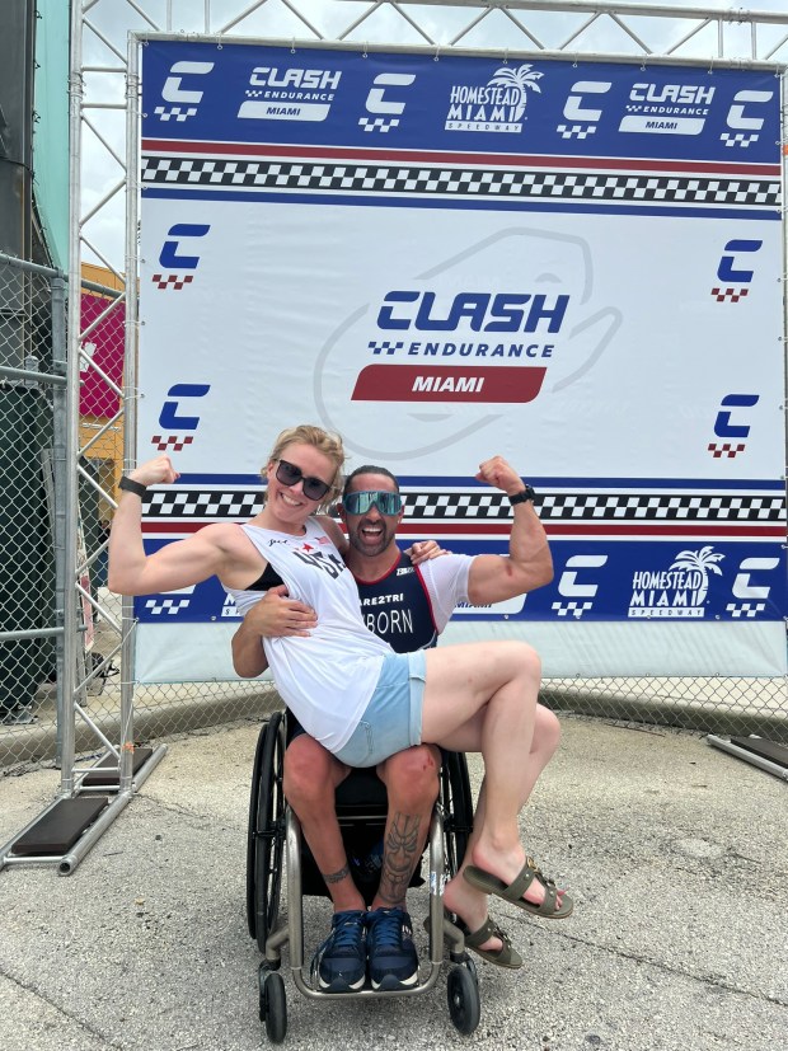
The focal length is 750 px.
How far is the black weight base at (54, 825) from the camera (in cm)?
295.7
